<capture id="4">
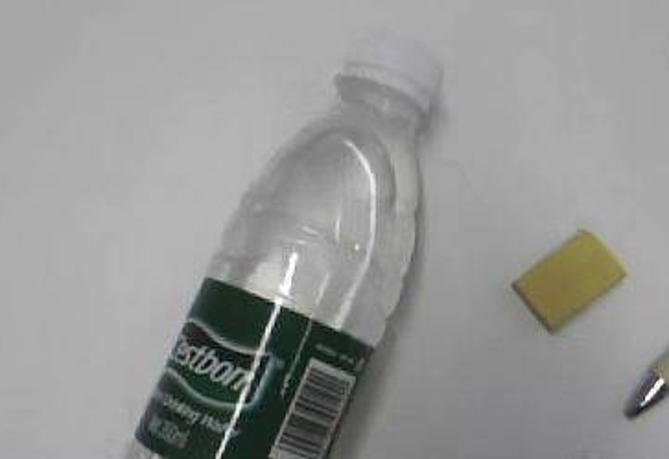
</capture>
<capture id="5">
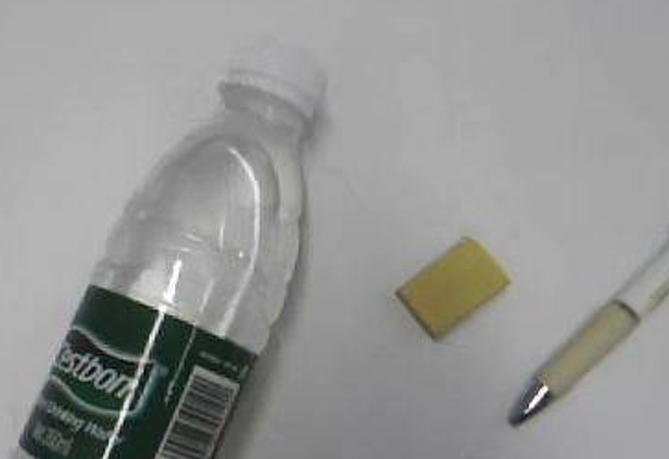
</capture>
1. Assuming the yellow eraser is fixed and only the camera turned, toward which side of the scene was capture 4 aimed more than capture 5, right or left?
left
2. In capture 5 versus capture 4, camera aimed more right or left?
right
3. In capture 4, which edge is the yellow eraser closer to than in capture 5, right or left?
right
